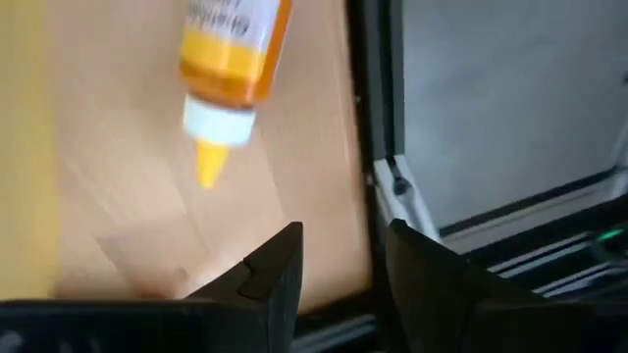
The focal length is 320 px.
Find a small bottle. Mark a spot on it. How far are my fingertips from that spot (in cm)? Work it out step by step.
Where the fingertips would meet: at (346, 235), depth ≈ 11.0 cm
Small bottle: at (234, 34), depth ≈ 10.5 cm
Ahead = object depth - fingertip depth = 10.5 - 11.0 = -0.5 cm
Right of the fingertips ≈ -3.8 cm
Down from the fingertips ≈ -6.8 cm
Distance = √(ahead² + right² + down²) = √((-0.5)² + (-3.8)² + (-6.8)²) = 7.8 cm
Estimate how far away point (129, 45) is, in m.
0.125
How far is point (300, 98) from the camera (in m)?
0.158
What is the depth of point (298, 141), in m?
0.169
